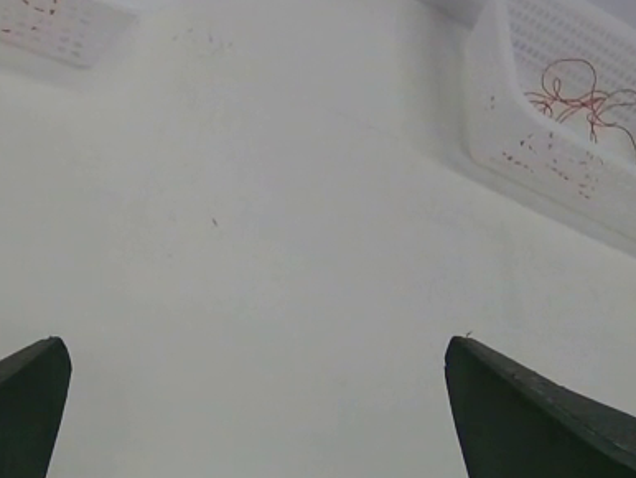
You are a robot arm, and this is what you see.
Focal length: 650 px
Q1. Point 51,187 or point 341,88: which one is nearer the camera?
A1. Checking point 51,187 against point 341,88, the one with less depth is point 51,187.

Q2. What's the depth to point 70,0?
A2. The camera's distance to point 70,0 comes out to 415 mm.

Q3. I'd like the distance from the camera to point 56,223.
A3. From the lens, point 56,223 is about 430 mm away.

Q4. In the actual world, point 51,187 is how far from point 503,277?
A4. Measured point to point, point 51,187 and point 503,277 are 413 mm apart.

Q5. Range to point 503,277?
A5. The z-distance from the camera to point 503,277 is 625 mm.

Q6. How far is point 524,233 from where the picture was taken?
A6. The distance between the lens and point 524,233 is 676 mm.

